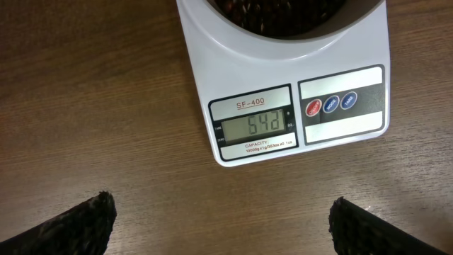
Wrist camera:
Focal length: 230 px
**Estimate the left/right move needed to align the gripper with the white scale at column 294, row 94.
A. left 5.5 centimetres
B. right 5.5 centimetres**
B

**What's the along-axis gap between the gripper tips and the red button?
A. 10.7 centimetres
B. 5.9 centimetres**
A

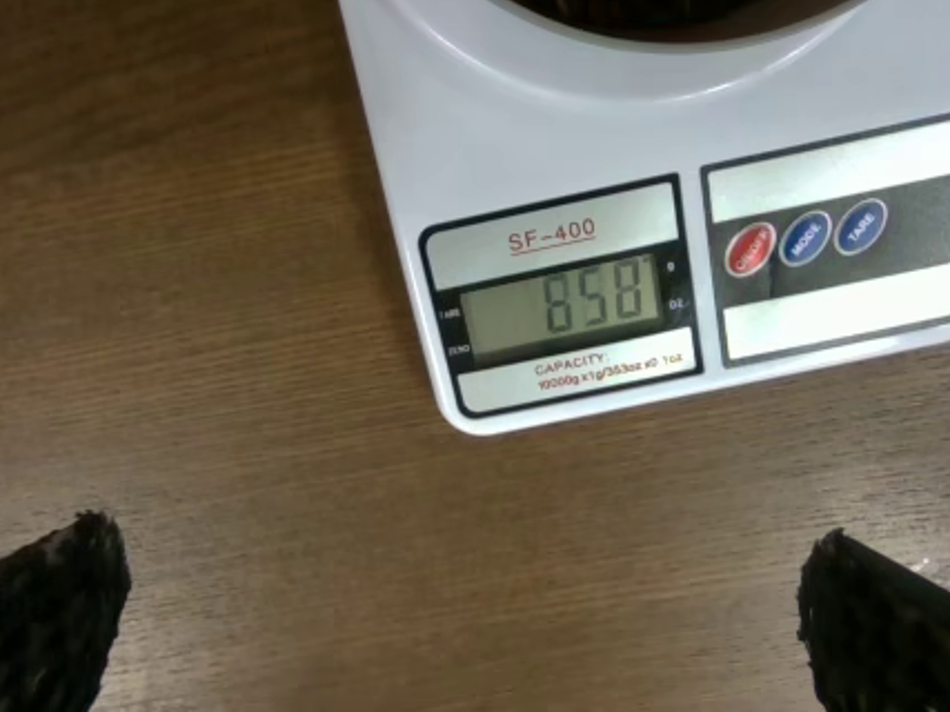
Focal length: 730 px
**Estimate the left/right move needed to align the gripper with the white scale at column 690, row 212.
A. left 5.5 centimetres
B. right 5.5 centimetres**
B

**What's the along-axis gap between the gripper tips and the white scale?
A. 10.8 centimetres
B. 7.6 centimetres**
A

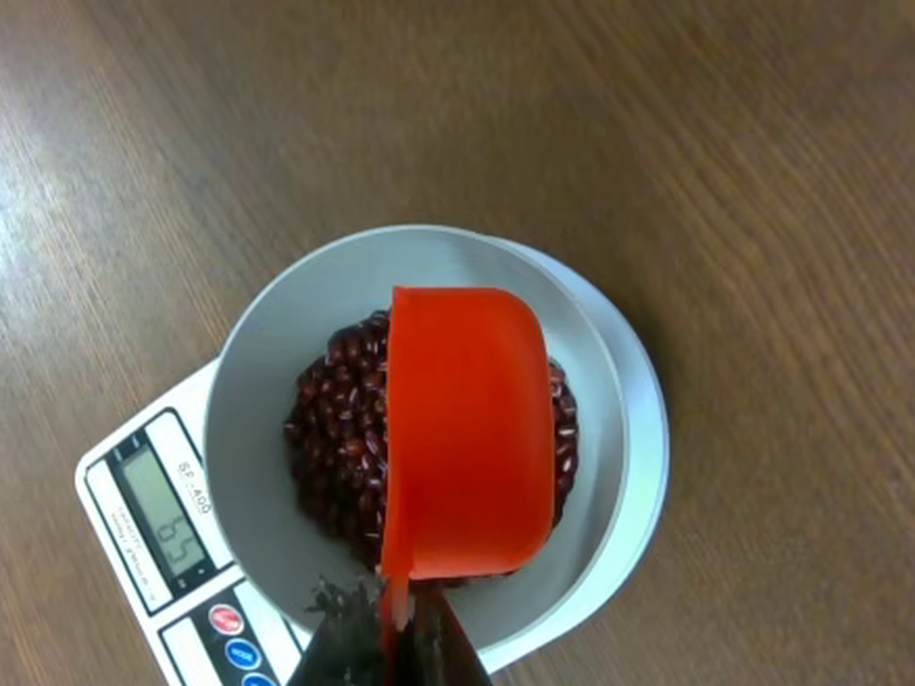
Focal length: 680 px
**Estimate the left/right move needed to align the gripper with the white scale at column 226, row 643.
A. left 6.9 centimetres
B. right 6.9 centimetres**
A

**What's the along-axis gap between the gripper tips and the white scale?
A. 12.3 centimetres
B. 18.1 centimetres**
A

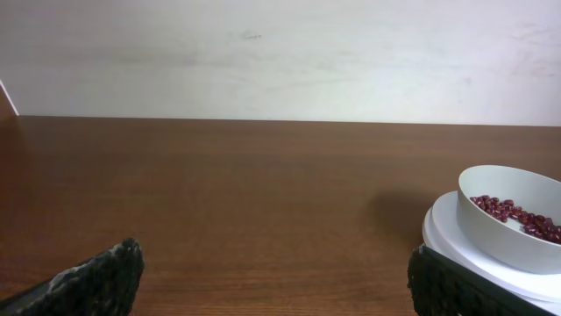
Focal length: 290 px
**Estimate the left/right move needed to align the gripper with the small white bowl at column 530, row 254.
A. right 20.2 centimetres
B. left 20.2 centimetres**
A

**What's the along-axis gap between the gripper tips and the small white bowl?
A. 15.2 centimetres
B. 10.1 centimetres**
B

